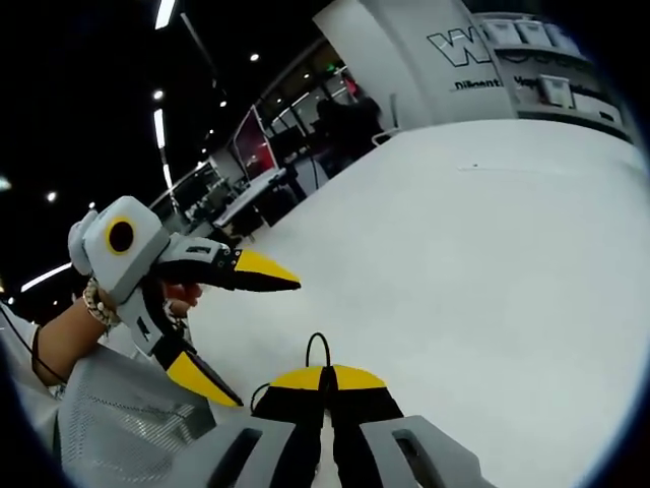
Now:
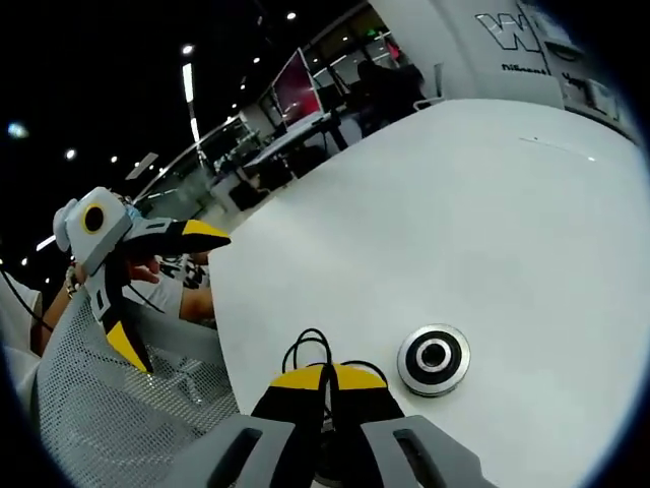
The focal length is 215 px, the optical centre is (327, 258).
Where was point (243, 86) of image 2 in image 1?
[211, 131]
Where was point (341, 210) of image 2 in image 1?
[291, 270]
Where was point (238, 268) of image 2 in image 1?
[212, 325]
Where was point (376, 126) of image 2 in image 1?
[338, 166]
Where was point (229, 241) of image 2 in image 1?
moved
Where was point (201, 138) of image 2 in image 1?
[174, 184]
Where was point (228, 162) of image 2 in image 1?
[200, 209]
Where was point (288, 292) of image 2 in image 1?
[250, 345]
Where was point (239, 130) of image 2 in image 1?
[209, 176]
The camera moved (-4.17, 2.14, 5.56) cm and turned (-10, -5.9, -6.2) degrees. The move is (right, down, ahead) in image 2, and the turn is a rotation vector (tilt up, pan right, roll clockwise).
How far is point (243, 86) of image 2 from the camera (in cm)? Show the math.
Match in image 1: (211, 131)
Lens distortion: too large to triangulate
Depth by eye ≈ 314.8 cm
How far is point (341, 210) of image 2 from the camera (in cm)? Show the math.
Match in image 1: (291, 270)
Lens distortion: small
With the camera's turn undone = (291, 270) rotated by (10, 5.9, 6.2) degrees = (314, 230)
Shift in x = 314 - 341 = -27 px
Pixels from centre = 314 - 327 = -13 px
Depth = (focal length × move right - pixels from centre × move ahead) / shift = (215 × (-4.17) - (-13) × 5.56) / (-27) = (-896.55 - (-72.28)) / (-27) = -824.27 / (-27) = 30.5 cm
